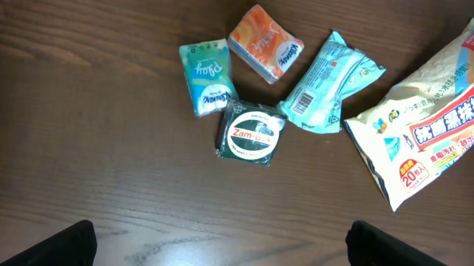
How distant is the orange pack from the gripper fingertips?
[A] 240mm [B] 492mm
[A] 240mm
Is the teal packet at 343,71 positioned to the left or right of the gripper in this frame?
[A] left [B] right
[B] right
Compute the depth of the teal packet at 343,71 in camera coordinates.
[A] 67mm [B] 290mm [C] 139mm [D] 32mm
[B] 290mm
